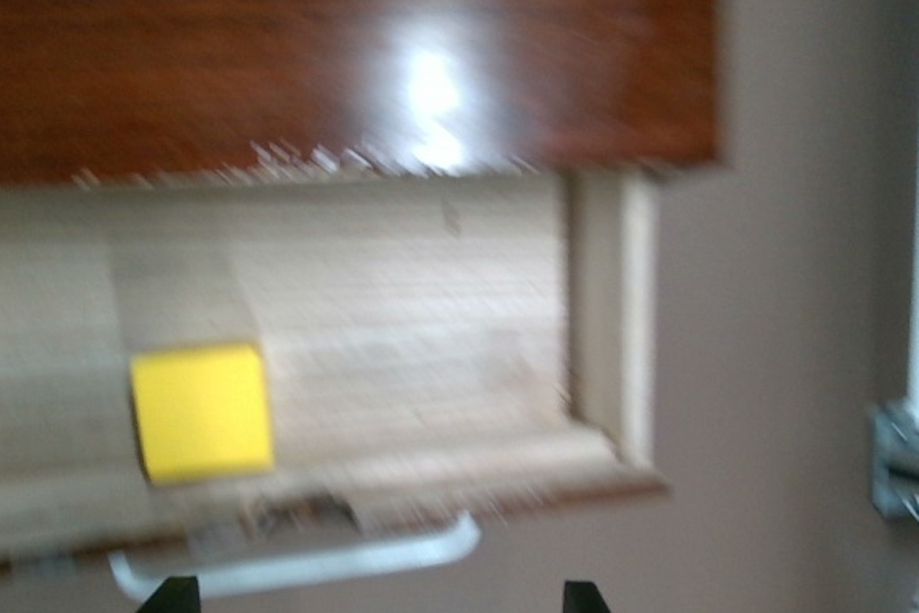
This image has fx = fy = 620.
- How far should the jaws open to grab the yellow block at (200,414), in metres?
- about 0.056 m
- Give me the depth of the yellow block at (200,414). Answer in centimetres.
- about 26.6 cm
